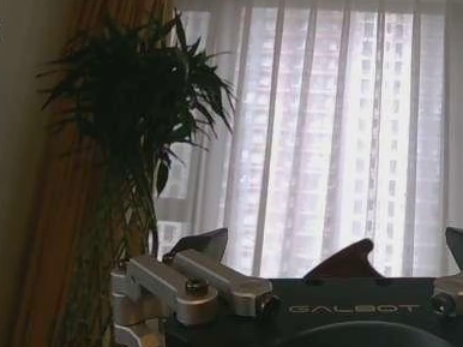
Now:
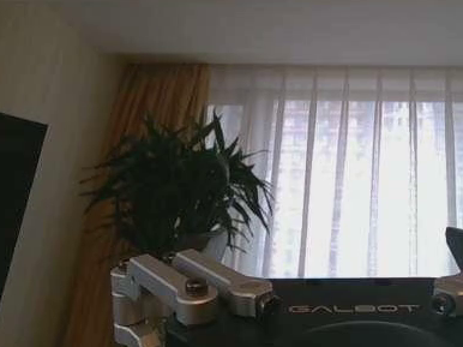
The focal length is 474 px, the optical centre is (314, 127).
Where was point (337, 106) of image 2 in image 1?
[305, 14]
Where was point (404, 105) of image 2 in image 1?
[373, 15]
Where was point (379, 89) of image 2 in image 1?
out of view
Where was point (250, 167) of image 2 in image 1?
[213, 68]
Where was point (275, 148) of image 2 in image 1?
[241, 56]
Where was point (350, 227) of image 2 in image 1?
[314, 134]
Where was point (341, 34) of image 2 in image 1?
out of view
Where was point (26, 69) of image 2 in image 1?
out of view
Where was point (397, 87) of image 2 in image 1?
out of view
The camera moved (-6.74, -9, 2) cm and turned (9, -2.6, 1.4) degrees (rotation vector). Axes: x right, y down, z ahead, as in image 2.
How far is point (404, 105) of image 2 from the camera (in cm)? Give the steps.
Same point in image 1: (373, 15)
Lens distortion: small
Corrected for the turn = (373, 15) rotated by (-9, 2.6, -1.4) degrees = (391, 89)
Disparity in y = 89 - 105 = -16 px
Pixels from centre = 89 - 127 = -38 px
Depth = (focal length × move down - pixels from centre × move ahead) / disparity = (474 × (-9) - (-38) × 2) / (-16) = (-4266 - (-76)) / (-16) = -4190 / (-16) = 261.9 cm
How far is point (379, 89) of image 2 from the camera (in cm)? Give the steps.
Same point in image 1: out of view, so can't triangulate
Estimated depth ≈ 270.4 cm
